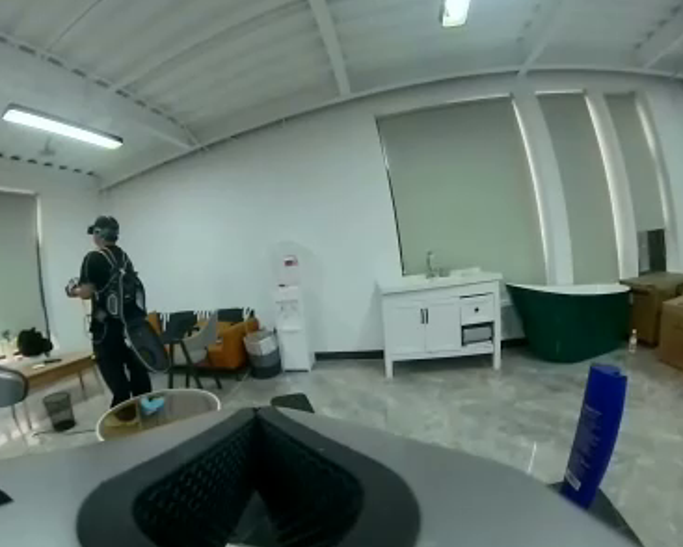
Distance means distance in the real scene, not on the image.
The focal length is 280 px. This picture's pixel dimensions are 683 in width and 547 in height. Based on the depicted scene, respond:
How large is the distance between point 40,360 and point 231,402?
232.8 cm

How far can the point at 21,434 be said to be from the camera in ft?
3.463

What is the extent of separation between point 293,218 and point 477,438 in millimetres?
2349

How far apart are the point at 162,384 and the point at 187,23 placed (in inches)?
122.71

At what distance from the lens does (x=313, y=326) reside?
2838mm

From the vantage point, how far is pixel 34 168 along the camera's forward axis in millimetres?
2025

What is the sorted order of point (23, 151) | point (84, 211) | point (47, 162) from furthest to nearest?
point (84, 211), point (47, 162), point (23, 151)

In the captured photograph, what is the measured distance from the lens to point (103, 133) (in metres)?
1.745

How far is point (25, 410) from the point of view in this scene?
4.399ft

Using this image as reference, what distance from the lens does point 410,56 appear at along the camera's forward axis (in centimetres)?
228.9

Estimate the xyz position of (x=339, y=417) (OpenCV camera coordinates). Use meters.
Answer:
(0.020, 0.951, 1.785)

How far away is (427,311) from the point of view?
228.7 cm

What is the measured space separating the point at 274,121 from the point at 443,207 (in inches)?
75.94

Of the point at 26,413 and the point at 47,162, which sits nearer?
the point at 26,413

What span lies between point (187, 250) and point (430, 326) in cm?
266.9

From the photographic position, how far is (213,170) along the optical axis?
2848mm

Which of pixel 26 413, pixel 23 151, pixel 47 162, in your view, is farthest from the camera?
pixel 47 162

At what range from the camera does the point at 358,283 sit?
276.4cm

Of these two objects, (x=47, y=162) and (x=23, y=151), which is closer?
(x=23, y=151)

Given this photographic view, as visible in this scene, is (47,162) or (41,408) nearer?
(41,408)

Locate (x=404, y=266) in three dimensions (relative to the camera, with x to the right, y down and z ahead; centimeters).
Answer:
(60.5, -6.1, 276.2)

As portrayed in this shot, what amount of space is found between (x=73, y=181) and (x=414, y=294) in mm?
4320

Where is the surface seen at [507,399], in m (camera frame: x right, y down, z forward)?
(1.133, 0.811, 1.770)
